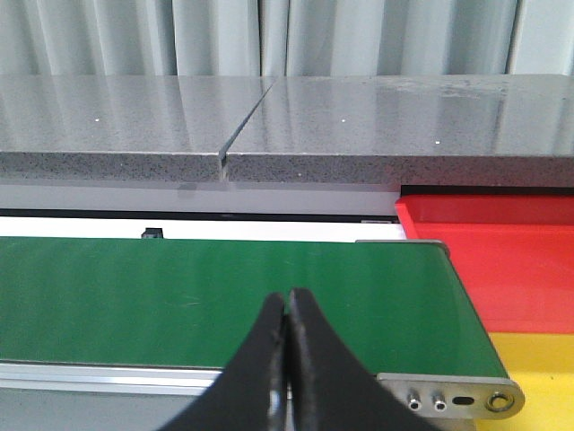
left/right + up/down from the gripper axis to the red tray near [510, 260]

24.3 cm to the right / 15.7 cm down

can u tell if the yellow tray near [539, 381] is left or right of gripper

right

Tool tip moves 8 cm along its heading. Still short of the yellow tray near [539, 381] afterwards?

yes

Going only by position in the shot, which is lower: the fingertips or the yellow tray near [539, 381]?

the yellow tray near [539, 381]

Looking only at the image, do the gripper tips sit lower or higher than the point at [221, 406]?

higher

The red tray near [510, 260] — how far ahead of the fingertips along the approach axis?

33.9 cm

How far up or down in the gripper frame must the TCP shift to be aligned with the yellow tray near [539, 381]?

17.0 cm down

